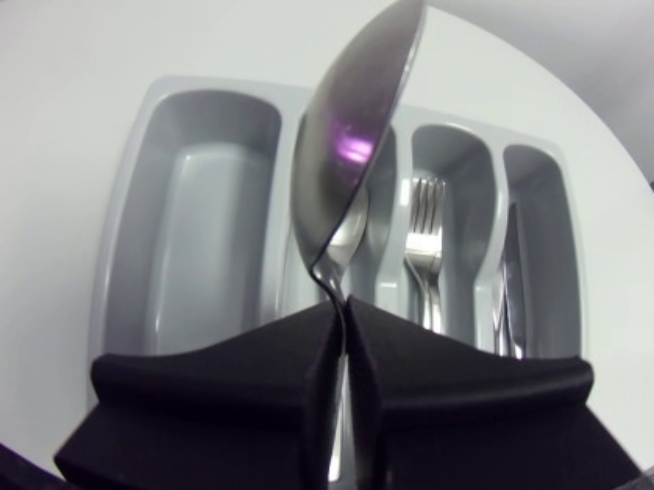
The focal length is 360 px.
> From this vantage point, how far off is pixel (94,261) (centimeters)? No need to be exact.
Maybe 20cm.
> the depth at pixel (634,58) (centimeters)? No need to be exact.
Roughly 34cm from the viewpoint.
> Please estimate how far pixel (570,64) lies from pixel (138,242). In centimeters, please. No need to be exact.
Close to 59cm.
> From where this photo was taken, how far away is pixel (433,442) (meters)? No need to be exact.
I'd say 0.04m.
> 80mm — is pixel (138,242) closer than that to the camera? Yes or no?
No
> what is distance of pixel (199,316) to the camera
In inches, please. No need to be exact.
Pixel (199,316) sits about 8in away.
